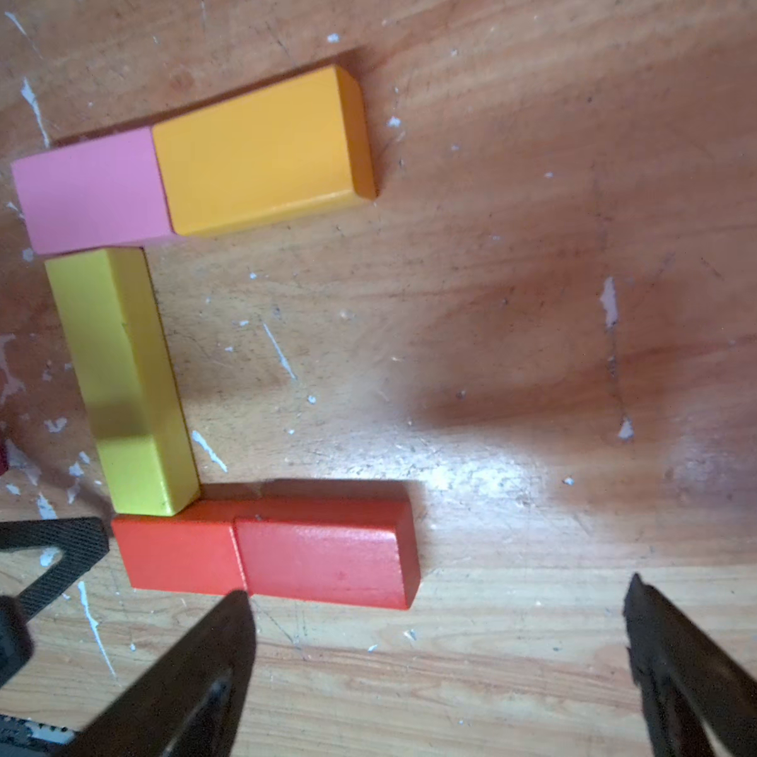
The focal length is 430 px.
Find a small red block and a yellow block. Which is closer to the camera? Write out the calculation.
Small red block: pixel (178, 553), depth ≈ 16.3 cm
Yellow block: pixel (262, 159), depth ≈ 12.0 cm
Depths: 12.0 < 16.3
Answer: yellow block
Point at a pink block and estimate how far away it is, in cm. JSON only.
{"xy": [89, 187], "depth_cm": 13.9}
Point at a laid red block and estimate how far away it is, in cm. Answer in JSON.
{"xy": [321, 550], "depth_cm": 14.4}
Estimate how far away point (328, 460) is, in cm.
15.4
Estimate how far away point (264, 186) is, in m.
0.121
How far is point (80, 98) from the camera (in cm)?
15.1
